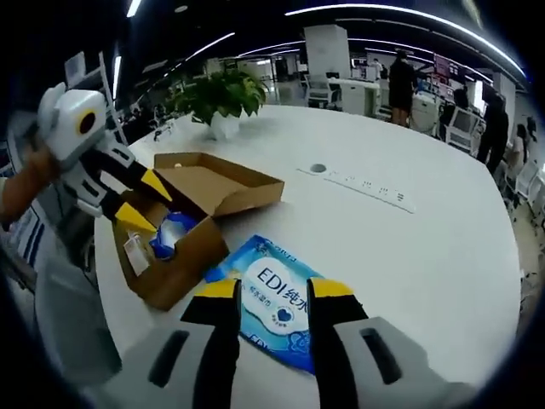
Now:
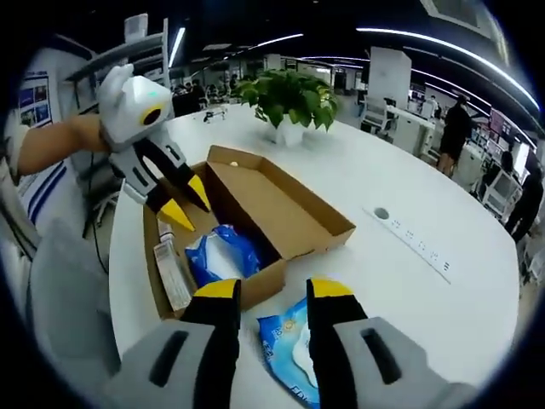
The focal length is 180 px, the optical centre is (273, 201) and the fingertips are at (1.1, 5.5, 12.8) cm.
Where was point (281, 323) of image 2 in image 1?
[224, 273]
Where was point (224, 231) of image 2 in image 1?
[173, 216]
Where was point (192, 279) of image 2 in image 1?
[154, 257]
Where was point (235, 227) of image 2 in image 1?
[182, 212]
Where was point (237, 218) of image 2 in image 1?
[183, 206]
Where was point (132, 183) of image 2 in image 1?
[83, 197]
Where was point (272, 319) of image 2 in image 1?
[215, 271]
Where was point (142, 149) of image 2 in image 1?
[89, 161]
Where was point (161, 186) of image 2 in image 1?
[112, 192]
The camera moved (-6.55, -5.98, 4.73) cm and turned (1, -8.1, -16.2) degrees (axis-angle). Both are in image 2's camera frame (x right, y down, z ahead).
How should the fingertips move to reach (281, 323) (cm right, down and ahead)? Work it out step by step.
In image 1: (224, 273)
Lens distortion: too large to triangulate
Depth by eye ~ 17.1 cm
Right of the camera ~ 1.0 cm
Down from the camera ~ 13.9 cm
Offset = (right, down, depth) - fingertips = (1.0, 13.9, 17.1) - (1.1, 5.5, 12.8) = (-0.1, 8.4, 4.3) cm
Between the fingers? no
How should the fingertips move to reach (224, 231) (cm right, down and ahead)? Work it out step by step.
In image 1: (173, 216)
Lens distortion: too large to triangulate
Depth by eye ~ 26.7 cm
Right of the camera ~ -7.5 cm
Down from the camera ~ 4.6 cm
Offset = (right, down, depth) - fingertips = (-7.5, 4.6, 26.7) - (1.1, 5.5, 12.8) = (-8.6, -0.9, 13.9) cm
Between the fingers? no
